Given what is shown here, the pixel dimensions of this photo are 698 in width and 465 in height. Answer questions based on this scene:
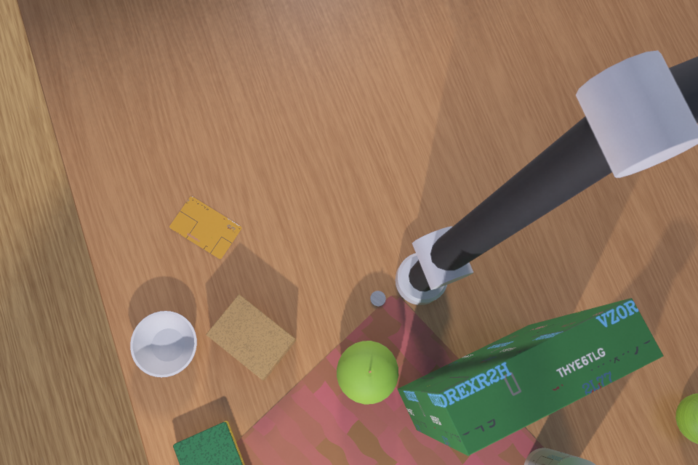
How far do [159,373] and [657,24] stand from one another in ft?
2.928

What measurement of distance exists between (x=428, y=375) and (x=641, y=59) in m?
0.568

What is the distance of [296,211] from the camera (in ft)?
3.075

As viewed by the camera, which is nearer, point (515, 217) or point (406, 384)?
point (515, 217)

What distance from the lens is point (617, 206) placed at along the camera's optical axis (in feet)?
3.153

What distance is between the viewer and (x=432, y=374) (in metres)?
0.842

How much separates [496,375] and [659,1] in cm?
74.5

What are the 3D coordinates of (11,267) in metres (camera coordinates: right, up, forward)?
(-0.870, -0.091, 1.721)

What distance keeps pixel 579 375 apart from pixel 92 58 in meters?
0.788

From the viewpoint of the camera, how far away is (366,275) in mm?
922

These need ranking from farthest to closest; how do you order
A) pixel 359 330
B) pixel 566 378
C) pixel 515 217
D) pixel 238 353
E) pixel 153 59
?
1. pixel 153 59
2. pixel 359 330
3. pixel 238 353
4. pixel 566 378
5. pixel 515 217

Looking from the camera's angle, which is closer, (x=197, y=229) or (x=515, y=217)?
(x=515, y=217)

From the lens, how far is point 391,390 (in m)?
0.838

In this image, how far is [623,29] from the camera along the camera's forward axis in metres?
1.024

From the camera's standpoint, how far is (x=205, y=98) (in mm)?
967

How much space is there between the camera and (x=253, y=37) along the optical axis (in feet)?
3.253

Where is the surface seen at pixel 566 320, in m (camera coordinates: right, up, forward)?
(0.229, -0.093, 0.704)
